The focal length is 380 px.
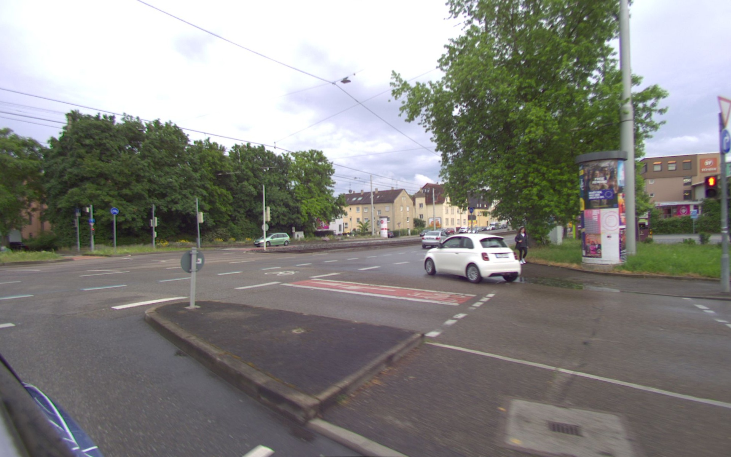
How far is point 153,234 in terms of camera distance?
40.0 metres

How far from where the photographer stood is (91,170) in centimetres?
3376

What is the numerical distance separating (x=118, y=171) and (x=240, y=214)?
16703 mm

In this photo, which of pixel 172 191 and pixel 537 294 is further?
pixel 172 191

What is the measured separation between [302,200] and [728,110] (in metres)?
55.9

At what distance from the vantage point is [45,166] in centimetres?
3742

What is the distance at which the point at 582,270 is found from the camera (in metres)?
13.8

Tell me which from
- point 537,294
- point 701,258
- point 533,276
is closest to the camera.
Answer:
point 537,294

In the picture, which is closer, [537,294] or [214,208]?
[537,294]

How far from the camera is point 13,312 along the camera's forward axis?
7.11 m

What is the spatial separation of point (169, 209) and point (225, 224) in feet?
34.7

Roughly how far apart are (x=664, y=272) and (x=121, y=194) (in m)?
39.6

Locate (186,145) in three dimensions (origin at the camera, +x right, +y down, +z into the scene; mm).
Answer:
(-19624, -9040, 43076)

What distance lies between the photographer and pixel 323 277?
1292cm

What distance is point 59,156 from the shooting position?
1462 inches

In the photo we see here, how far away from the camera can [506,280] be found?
10.9 m

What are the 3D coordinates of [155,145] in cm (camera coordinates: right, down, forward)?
(-2065, -805, 3839)

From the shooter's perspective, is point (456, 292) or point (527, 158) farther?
point (527, 158)

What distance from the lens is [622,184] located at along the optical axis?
43.2ft

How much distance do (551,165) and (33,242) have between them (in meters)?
60.0

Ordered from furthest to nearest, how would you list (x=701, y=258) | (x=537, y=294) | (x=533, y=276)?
1. (x=701, y=258)
2. (x=533, y=276)
3. (x=537, y=294)

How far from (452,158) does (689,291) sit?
45.0ft

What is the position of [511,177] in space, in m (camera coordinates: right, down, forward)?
(7.39, -2.35, 18.45)
